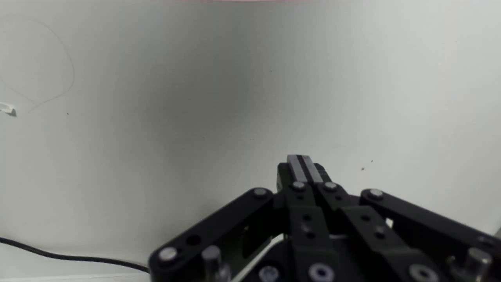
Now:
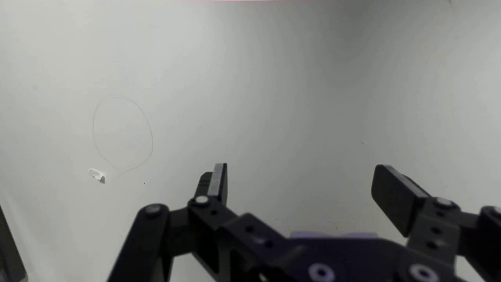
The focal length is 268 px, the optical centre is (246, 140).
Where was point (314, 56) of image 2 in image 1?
out of view
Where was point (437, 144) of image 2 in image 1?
[320, 71]
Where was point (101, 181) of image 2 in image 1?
[12, 114]
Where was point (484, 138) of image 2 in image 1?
[348, 67]
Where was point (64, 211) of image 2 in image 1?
out of view
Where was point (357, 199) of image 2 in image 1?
[266, 115]
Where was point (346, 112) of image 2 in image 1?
[260, 44]
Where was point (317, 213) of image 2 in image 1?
[236, 129]
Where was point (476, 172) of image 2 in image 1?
[342, 91]
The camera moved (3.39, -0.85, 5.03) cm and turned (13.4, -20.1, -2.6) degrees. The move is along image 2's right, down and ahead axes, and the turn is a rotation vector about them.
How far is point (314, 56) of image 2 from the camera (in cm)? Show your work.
In image 1: out of view, so can't triangulate
Estimated depth ≈ 24.0 cm
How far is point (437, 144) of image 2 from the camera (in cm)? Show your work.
In image 1: (320, 71)
Lens distortion: small
Without the rotation = (320, 71) rotated by (-13.4, 20.1, 2.6) degrees = (435, 136)
Shift in y = 136 - 144 = -8 px, too small to triangulate
Estimated depth ≈ 24.0 cm
